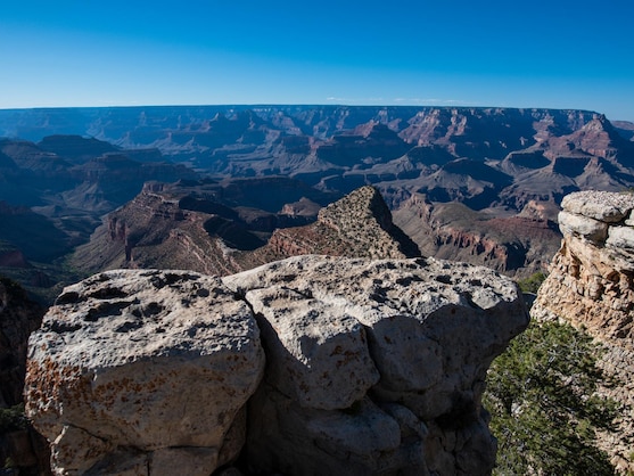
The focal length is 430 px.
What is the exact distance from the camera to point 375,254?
49.5m

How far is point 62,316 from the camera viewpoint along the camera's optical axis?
27.3 feet

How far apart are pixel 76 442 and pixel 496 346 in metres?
9.02

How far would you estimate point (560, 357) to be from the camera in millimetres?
16225

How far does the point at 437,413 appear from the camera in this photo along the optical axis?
9.65 meters

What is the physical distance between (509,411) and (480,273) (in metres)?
7.37

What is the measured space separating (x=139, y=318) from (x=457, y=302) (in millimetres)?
6990

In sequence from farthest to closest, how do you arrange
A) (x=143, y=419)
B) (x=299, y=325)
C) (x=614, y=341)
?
(x=614, y=341) > (x=299, y=325) > (x=143, y=419)

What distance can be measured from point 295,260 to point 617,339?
12412 millimetres

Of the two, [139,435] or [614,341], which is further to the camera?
[614,341]

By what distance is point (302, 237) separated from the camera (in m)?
62.3

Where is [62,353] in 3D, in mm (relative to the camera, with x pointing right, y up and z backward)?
(-4271, -1939, -7154)

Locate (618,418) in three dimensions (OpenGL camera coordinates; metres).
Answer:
(10.51, -6.29, -14.79)

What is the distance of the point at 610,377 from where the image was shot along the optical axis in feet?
49.8

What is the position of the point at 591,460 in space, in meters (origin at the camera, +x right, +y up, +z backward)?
(9.37, -7.61, -14.50)

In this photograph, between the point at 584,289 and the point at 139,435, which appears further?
the point at 584,289

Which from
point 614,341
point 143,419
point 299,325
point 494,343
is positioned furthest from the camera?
point 614,341

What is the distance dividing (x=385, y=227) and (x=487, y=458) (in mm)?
51220

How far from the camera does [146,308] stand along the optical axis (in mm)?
8803

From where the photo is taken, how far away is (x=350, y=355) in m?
8.24

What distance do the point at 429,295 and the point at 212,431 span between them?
5.52 m

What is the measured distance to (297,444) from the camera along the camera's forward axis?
8.51 m
